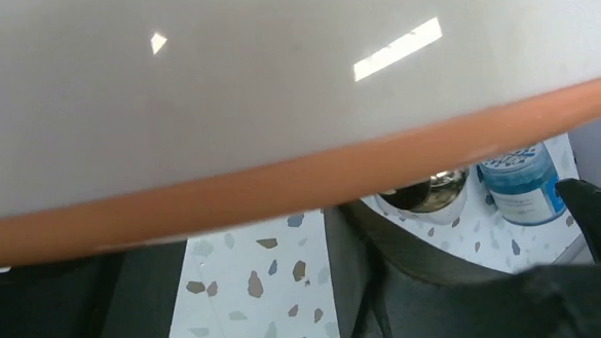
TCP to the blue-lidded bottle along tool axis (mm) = 131
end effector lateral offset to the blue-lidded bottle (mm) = right: 242
